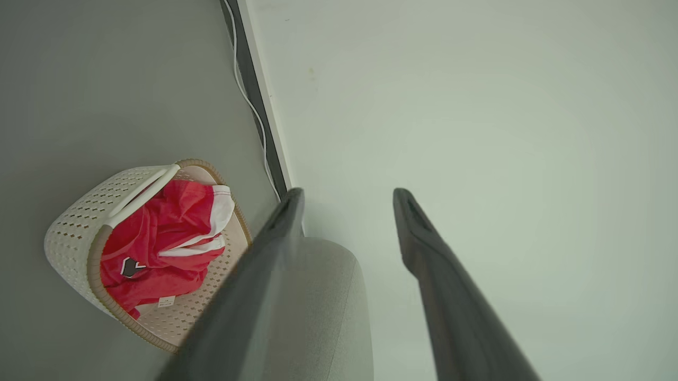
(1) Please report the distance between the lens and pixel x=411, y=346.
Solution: 124 cm.
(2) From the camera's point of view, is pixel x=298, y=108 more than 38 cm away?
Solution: Yep.
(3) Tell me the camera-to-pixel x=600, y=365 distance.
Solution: 91 cm.
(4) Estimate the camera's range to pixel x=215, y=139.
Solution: 58 cm.
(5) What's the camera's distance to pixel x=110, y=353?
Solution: 37 cm.
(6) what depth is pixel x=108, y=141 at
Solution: 37 cm.
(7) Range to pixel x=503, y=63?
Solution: 49 cm.
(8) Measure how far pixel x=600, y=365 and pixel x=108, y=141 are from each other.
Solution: 163 cm.
